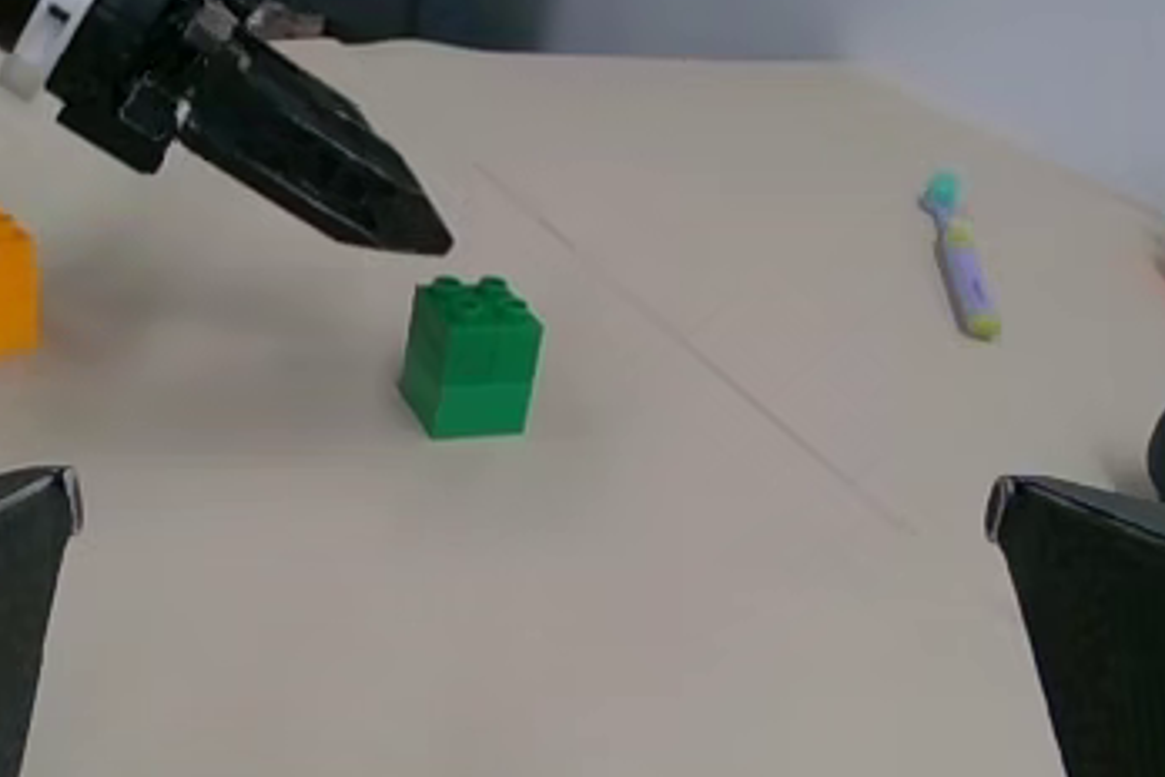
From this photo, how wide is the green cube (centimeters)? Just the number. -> 3.8
